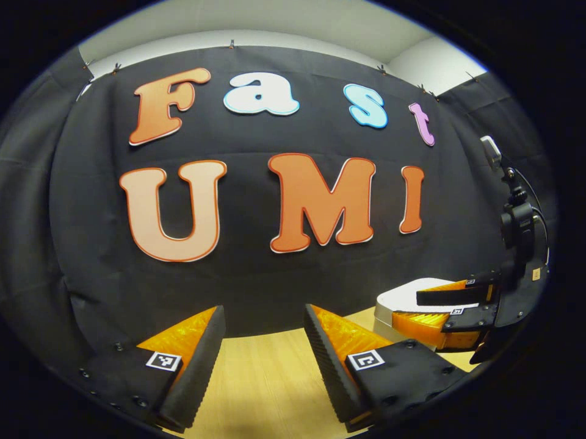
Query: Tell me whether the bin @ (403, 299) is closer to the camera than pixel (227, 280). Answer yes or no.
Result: Yes.
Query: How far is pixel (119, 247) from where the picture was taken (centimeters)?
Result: 38.2
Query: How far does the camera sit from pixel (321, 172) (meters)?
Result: 0.563
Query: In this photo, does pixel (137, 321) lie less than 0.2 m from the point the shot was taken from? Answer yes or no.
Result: No.
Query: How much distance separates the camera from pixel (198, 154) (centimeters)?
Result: 44.3
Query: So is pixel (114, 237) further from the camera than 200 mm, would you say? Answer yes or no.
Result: Yes.
